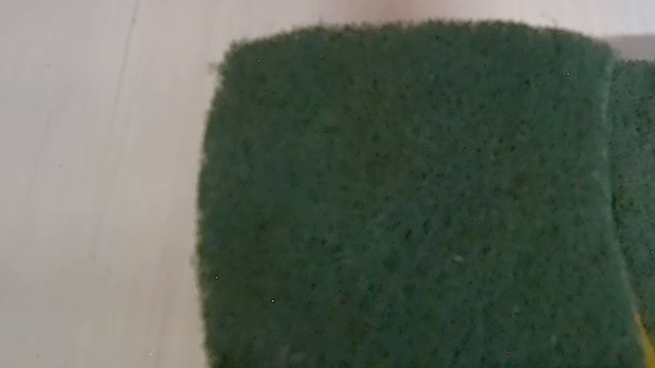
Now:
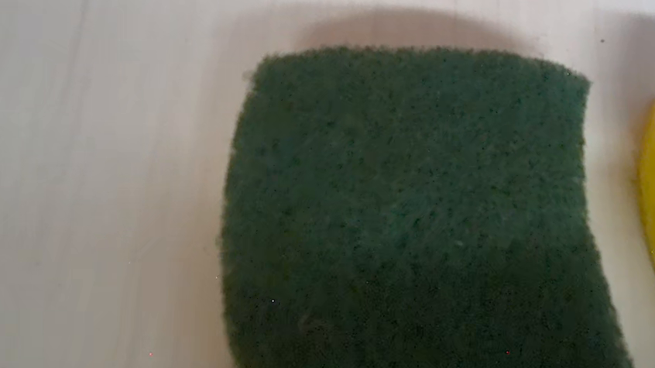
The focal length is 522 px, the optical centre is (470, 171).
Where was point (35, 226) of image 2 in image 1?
[90, 231]
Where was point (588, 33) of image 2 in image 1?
hidden
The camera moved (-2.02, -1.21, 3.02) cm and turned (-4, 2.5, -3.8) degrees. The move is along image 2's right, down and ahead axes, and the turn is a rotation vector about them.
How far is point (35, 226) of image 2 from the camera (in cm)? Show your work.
Same point in image 1: (90, 231)
Lens distortion: small
Without the rotation = (90, 231) rotated by (4, -2.5, 3.8) degrees = (54, 169)
Shift in y = 169 - 226 = -57 px
Pixels from centre = 169 - 171 = -2 px
Depth = (focal length * move down - pixels from centre * move ahead) / shift = (522 * (-1.21) - (-2) * 3.02) / (-57) = (-631.62 - (-6.04)) / (-57) = -625.58 / (-57) = 11.0 cm
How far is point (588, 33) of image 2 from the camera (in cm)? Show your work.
Same point in image 1: hidden, so can't triangulate
Depth: about 13.7 cm
